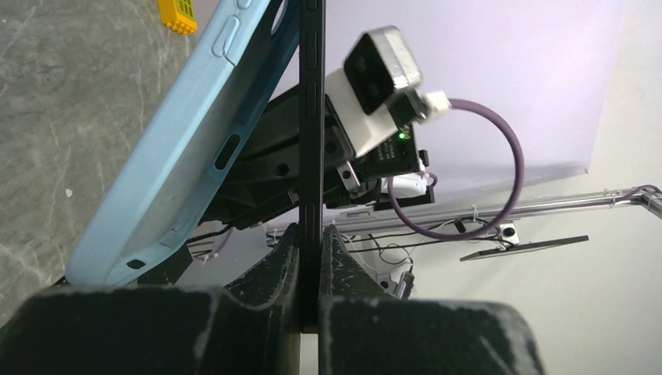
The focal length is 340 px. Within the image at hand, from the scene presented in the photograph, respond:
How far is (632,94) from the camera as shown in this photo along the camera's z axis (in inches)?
30.72

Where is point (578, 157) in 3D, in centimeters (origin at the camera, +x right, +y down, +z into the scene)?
(63.4, -8.2, 84.9)

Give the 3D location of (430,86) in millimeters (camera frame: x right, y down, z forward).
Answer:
(227, -233, 759)

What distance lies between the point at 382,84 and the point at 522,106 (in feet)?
2.390

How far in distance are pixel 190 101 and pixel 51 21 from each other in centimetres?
41.9

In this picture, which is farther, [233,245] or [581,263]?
[581,263]

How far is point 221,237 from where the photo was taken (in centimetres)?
68.2

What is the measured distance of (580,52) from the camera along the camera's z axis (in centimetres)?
72.7

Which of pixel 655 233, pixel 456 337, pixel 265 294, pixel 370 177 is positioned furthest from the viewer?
pixel 655 233

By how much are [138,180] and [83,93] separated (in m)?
0.400

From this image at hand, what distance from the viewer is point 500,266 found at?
1.120 metres

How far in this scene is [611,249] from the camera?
104.6 cm

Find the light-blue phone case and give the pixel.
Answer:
(179,156)

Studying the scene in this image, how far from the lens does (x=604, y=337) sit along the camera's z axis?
4.041 ft

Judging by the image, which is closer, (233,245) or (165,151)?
(165,151)

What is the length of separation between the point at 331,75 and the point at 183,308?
22.0 cm

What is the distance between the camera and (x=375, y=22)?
68.4 centimetres

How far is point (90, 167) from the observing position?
0.408 m
